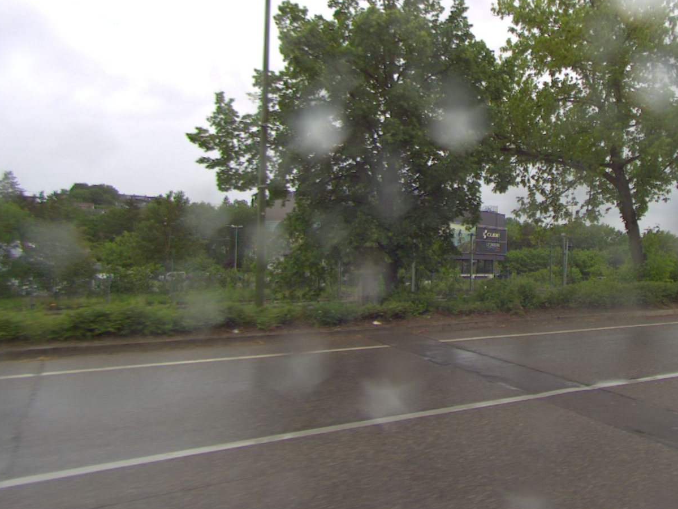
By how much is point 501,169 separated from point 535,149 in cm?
429

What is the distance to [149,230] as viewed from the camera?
2320 inches

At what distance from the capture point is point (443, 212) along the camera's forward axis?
12786mm

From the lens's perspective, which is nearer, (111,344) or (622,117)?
(111,344)

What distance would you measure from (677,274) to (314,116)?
10617mm

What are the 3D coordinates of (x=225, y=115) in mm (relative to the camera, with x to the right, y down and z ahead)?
(-2305, -2770, 11975)

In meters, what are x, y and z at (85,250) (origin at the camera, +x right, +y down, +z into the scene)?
(-22.35, -0.40, 53.93)

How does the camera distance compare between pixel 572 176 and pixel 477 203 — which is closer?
pixel 477 203

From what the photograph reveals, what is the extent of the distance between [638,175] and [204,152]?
11.4 meters

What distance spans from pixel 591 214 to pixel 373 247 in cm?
994

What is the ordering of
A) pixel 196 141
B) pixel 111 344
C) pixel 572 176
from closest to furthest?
pixel 111 344, pixel 196 141, pixel 572 176

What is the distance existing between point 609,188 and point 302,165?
8.83m

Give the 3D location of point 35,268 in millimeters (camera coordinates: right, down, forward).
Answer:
(-25002, 1097, 51096)

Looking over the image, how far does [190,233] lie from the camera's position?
63.3m

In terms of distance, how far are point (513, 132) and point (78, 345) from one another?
39.3ft

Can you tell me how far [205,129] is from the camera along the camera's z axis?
1231 cm

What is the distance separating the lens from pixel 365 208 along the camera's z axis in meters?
11.8

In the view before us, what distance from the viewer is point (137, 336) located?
8462 mm

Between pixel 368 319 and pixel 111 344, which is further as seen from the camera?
pixel 368 319

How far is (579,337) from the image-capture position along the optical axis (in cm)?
857

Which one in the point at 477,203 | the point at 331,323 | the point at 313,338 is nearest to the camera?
the point at 313,338

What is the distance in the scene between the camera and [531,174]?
57.3ft

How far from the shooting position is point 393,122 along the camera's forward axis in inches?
392
